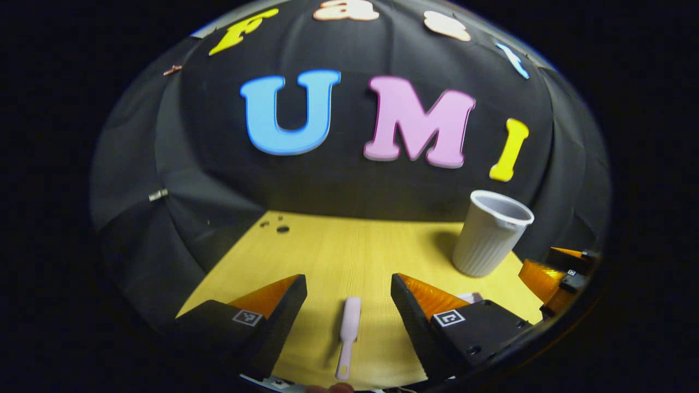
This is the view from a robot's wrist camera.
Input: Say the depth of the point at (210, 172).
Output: 55.8 cm
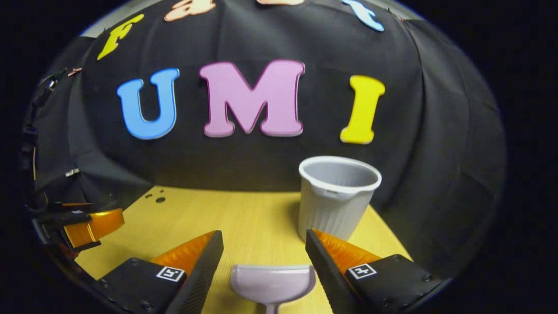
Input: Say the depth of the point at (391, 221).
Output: 68.5 cm
